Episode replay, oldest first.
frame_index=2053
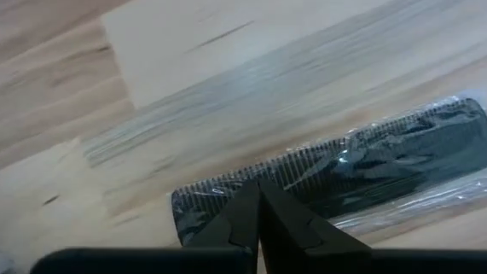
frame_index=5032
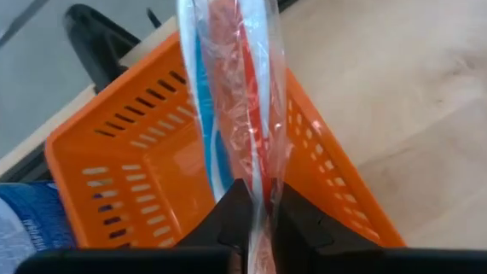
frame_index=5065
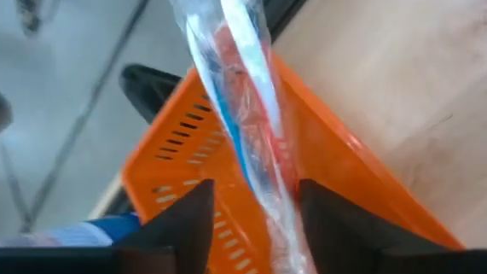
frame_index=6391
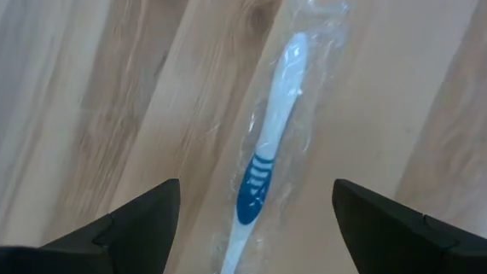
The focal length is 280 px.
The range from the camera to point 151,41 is 13.8 centimetres.
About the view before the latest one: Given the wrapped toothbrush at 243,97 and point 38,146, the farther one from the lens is point 38,146.
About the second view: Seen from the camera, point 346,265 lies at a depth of 4.4 centimetres.
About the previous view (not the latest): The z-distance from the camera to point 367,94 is 14.4 centimetres.
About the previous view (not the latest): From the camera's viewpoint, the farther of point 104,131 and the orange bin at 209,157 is point 104,131.
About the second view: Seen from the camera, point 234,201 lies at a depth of 8.2 centimetres.
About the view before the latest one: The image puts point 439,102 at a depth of 12.8 centimetres.
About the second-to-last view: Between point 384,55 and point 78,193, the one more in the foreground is point 384,55.
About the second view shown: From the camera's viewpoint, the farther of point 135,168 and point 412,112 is point 135,168.
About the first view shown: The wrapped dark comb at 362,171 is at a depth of 10.8 centimetres.
